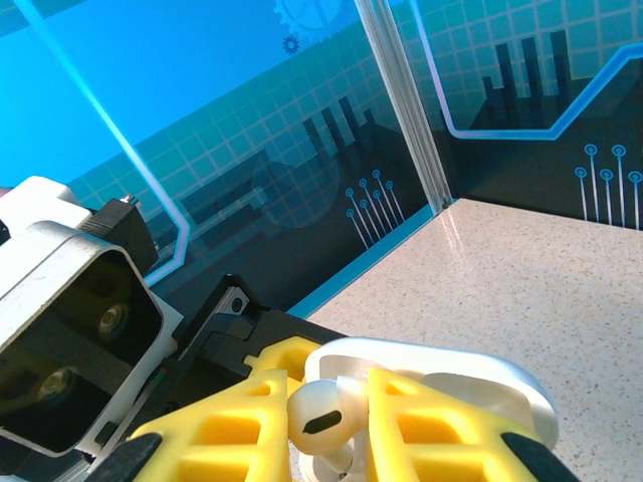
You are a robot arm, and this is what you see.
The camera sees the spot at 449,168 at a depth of 33.3 in.
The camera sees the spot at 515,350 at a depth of 19.5 in.
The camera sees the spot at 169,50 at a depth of 23.9 in.
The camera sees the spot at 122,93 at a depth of 23.3 in.
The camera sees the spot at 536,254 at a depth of 24.3 in.
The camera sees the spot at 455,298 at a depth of 24.3 in.
